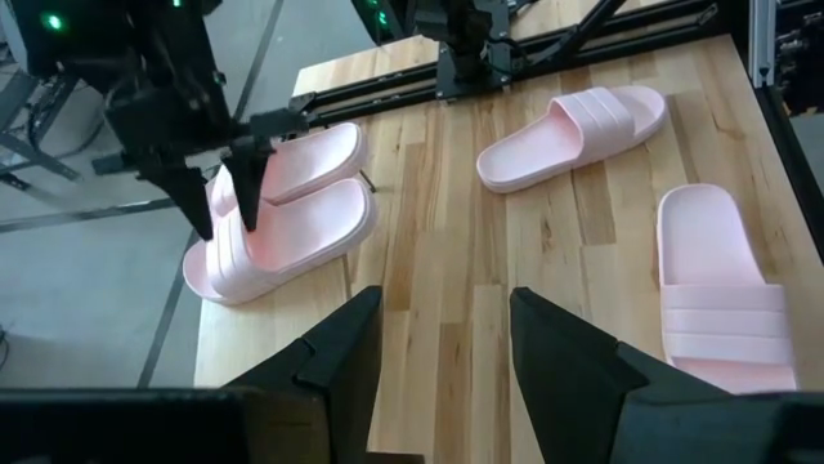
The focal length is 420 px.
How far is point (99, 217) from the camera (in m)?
2.588
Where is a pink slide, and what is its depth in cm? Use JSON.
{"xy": [728, 346], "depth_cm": 37.8}
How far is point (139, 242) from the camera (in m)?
2.318
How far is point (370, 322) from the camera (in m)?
0.086
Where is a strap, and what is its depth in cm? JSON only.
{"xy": [590, 107], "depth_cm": 53.4}
